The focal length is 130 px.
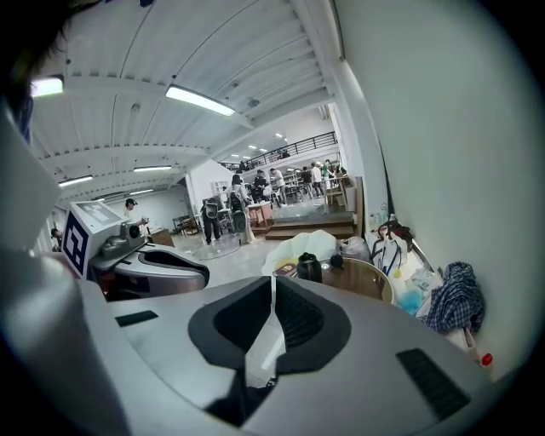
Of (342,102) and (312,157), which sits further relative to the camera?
(312,157)

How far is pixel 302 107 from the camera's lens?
222.2 centimetres

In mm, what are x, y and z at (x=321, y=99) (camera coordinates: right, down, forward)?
(957, -2302, 1985)

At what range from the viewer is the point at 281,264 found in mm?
1400

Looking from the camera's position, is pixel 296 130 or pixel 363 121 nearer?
pixel 363 121

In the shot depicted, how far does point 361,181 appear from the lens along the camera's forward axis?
1553mm

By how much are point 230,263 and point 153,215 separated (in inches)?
193.21

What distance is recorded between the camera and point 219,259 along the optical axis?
2357 mm

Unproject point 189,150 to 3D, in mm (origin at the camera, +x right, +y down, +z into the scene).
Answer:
(-2562, -1950, 3295)

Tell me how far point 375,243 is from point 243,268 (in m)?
1.76

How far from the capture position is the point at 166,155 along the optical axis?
319.4 cm

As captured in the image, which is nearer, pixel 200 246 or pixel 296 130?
pixel 200 246

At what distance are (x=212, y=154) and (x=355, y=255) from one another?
4598mm

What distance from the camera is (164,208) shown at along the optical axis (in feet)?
15.31

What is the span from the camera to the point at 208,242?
10.774 feet

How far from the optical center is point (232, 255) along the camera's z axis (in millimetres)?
2456

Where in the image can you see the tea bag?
(266, 336)

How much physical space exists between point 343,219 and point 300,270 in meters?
2.23
